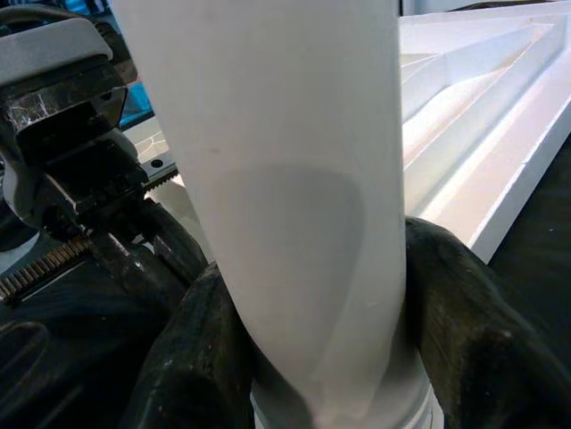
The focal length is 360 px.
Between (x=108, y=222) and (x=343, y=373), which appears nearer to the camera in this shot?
(x=343, y=373)

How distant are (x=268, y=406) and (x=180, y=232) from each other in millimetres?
87

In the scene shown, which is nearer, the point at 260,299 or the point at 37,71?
the point at 260,299

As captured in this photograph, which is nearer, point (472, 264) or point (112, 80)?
point (472, 264)

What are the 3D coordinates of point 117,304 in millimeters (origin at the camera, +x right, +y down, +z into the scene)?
(-63, 35, 136)

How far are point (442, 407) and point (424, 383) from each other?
0.060ft

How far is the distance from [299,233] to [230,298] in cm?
2.0

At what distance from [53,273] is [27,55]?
87mm

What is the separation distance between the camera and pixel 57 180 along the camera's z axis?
0.130m

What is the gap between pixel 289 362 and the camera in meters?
0.066

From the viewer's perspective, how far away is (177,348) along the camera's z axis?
0.058 metres

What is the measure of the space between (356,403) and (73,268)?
0.133m

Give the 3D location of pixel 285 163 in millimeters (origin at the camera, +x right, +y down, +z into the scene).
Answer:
(0, -7, 53)

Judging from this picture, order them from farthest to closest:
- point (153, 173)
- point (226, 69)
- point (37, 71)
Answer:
point (153, 173) → point (37, 71) → point (226, 69)

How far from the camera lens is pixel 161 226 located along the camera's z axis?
14.4 cm

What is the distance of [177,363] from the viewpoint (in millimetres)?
56

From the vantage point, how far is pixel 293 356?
0.065m

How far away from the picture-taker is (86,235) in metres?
0.133

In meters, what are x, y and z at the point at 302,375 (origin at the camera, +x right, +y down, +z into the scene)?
(0.003, 0.031, 0.067)

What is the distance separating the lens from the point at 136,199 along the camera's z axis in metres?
0.148

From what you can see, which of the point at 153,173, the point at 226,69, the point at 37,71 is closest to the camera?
the point at 226,69

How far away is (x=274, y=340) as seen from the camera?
0.064 metres
